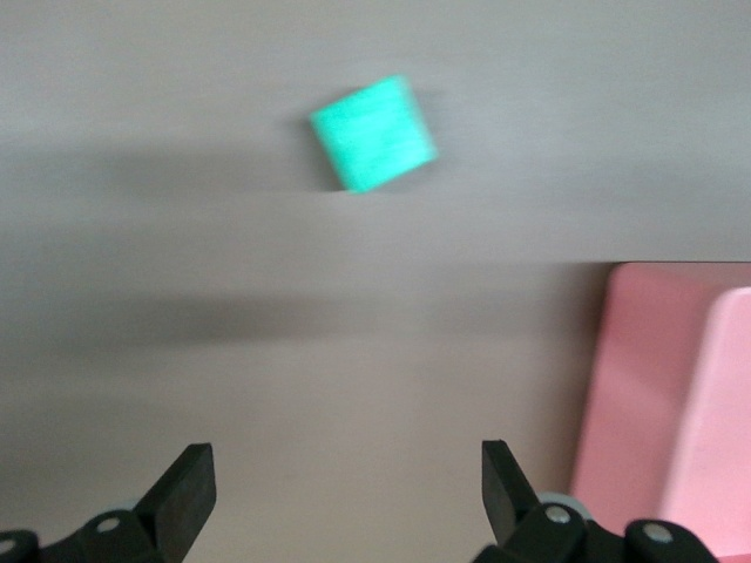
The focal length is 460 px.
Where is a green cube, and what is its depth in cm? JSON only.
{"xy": [373, 135], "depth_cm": 23.5}
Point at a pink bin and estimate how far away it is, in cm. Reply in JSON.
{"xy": [665, 433], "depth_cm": 28.4}
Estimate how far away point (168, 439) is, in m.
0.326
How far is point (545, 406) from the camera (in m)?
0.370
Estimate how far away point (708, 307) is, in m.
0.254
